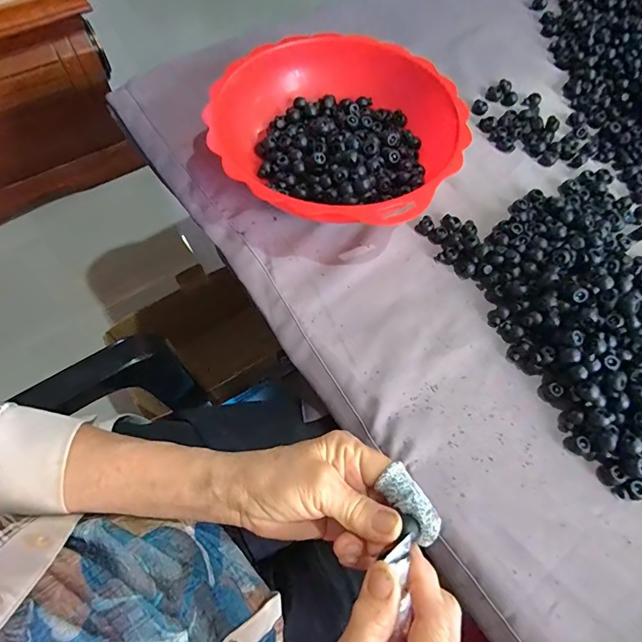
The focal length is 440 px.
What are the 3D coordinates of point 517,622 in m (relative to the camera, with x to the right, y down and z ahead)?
(0.134, 0.205, 0.300)

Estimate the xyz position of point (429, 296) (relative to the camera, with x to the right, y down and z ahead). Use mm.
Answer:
(102, -23, 414)

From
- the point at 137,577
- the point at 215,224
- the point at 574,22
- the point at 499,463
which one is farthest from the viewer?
the point at 574,22

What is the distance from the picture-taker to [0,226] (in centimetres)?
112.2

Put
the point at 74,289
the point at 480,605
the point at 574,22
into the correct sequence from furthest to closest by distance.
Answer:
the point at 74,289, the point at 574,22, the point at 480,605

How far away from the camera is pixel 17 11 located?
80.0cm

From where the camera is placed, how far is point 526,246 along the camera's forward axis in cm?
41.1

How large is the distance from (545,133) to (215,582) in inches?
21.59

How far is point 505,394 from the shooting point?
1.226 feet

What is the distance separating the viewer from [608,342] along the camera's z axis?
360 millimetres

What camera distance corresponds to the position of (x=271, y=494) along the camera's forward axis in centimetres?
25.7

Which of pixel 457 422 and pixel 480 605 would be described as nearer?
pixel 480 605

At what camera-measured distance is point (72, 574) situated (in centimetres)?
25.4

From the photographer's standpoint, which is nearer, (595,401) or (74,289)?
(595,401)

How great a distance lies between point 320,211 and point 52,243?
1.074m

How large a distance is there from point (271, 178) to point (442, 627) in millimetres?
386

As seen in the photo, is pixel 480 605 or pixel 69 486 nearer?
pixel 69 486

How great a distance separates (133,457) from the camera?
0.286m

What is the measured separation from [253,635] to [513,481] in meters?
0.218

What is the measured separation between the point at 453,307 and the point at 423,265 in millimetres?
53

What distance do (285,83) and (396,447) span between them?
38.1cm

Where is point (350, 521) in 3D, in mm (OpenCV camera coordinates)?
(17, 114, 251)

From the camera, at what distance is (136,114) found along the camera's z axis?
511 millimetres
